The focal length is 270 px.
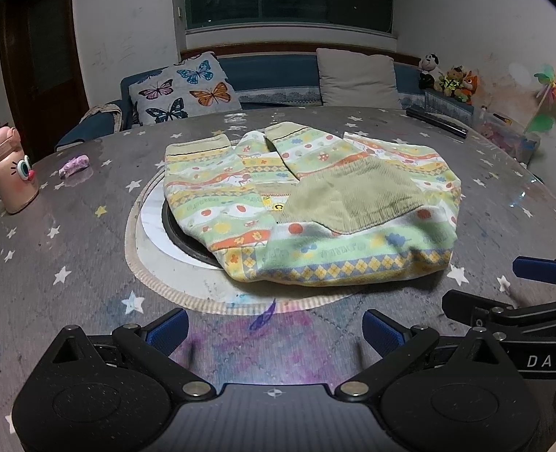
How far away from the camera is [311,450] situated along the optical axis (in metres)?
0.04

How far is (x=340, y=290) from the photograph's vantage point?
0.656 ft

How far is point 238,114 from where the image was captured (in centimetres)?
54.9

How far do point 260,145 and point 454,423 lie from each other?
39.4 cm

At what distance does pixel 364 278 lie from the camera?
0.19 meters

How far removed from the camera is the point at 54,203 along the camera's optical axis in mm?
320

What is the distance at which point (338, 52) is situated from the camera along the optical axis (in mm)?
1601

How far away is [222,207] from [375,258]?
0.15 m

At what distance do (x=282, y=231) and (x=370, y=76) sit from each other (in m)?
1.94

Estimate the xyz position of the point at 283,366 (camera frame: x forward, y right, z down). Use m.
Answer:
(0.155, 0.004, 0.088)

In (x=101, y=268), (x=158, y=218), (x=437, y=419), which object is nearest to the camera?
(x=437, y=419)

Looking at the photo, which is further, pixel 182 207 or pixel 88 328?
pixel 182 207

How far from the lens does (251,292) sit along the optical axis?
0.654ft

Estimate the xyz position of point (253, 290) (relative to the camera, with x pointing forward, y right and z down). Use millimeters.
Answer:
(200, -19, 49)

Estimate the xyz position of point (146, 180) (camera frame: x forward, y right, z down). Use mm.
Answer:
(344, -184, -66)

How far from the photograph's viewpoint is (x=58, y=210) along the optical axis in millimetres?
305

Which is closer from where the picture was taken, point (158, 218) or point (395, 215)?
point (395, 215)

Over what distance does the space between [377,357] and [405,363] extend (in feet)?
0.34

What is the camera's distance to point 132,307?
18.7cm

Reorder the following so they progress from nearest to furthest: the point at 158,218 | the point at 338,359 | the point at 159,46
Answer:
the point at 338,359 < the point at 158,218 < the point at 159,46

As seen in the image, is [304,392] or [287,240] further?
[287,240]

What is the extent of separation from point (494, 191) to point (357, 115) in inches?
13.29

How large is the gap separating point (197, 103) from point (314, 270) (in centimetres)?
154.7
